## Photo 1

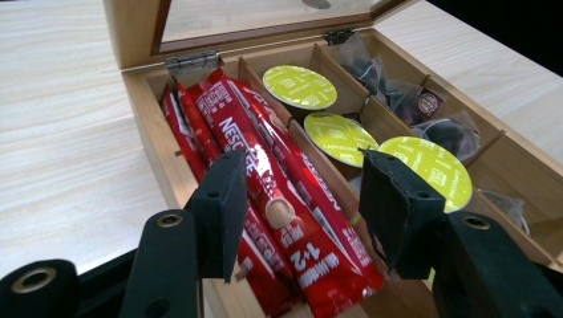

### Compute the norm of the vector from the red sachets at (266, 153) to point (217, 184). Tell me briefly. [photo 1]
The vector from the red sachets at (266, 153) to point (217, 184) has a length of 7.4 centimeters.

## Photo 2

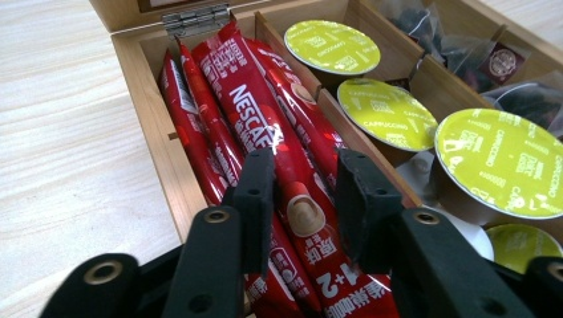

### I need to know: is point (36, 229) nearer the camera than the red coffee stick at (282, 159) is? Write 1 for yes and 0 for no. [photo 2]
0

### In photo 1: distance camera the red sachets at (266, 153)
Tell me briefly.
The red sachets at (266, 153) appears at a camera distance of 15.1 centimeters.

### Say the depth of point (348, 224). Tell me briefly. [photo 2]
Measured from the camera, point (348, 224) is 8.0 centimeters away.

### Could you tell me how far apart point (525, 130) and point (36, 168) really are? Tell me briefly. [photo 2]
Point (525, 130) and point (36, 168) sit about 26.9 centimeters from each other.

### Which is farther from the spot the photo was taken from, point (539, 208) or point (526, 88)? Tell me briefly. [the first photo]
When point (539, 208) and point (526, 88) are compared by camera distance, the farther is point (526, 88).

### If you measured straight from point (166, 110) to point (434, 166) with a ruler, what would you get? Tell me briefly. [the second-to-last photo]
The direct distance between point (166, 110) and point (434, 166) works out to 16.5 centimeters.

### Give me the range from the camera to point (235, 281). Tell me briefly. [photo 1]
Point (235, 281) appears at a camera distance of 11.3 centimeters.

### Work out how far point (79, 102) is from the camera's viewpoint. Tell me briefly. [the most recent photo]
Seen from the camera, point (79, 102) lies at a depth of 21.8 centimeters.

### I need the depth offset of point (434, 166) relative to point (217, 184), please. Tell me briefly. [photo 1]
Measured from the camera, point (434, 166) sits behind point (217, 184) by 8.4 centimeters.

